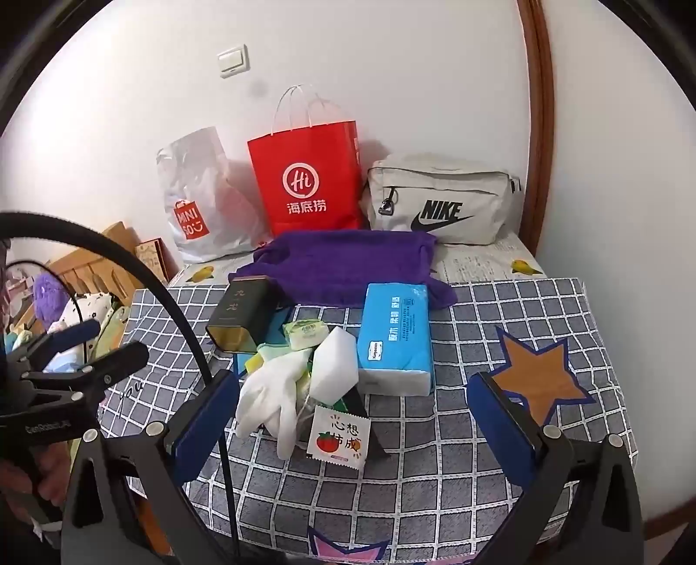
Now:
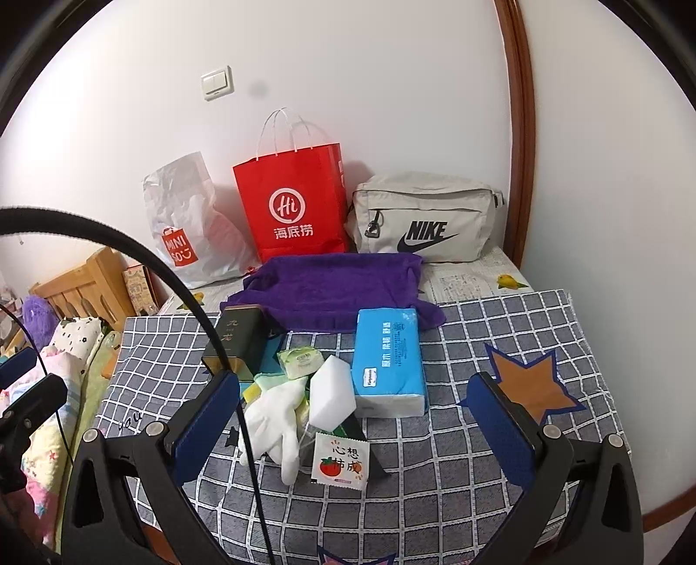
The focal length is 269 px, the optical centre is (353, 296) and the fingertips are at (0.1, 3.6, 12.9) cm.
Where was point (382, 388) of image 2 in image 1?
[387, 362]
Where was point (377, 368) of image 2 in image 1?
[383, 342]
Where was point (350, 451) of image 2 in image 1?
[349, 427]
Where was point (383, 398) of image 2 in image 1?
[387, 373]
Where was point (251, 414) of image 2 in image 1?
[250, 384]
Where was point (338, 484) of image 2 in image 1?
[335, 461]
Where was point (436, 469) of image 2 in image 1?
[438, 453]
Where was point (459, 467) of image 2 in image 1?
[462, 452]
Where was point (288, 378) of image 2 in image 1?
[291, 349]
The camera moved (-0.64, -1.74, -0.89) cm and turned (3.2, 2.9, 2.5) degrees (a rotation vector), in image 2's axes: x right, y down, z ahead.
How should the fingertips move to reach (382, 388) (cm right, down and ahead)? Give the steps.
Same point in image 1: (387, 362)
Lens distortion: too large to triangulate
Depth by eye: about 29.0 cm
Right of the camera: about 3.3 cm
Down from the camera: about 10.5 cm
Offset = (right, down, depth) - fingertips = (3.3, 10.5, 29.0) - (0.1, 3.6, 12.9) = (3.2, 6.9, 16.1) cm
If I closed now, would that point be between the fingertips? no
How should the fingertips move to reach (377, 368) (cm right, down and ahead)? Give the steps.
Same point in image 1: (383, 342)
Lens distortion: too large to triangulate
Depth by eye: about 31.2 cm
Right of the camera: about 2.8 cm
Down from the camera: about 8.7 cm
Offset = (right, down, depth) - fingertips = (2.8, 8.7, 31.2) - (0.1, 3.6, 12.9) = (2.7, 5.1, 18.3) cm
If I closed now, would that point be between the fingertips? no
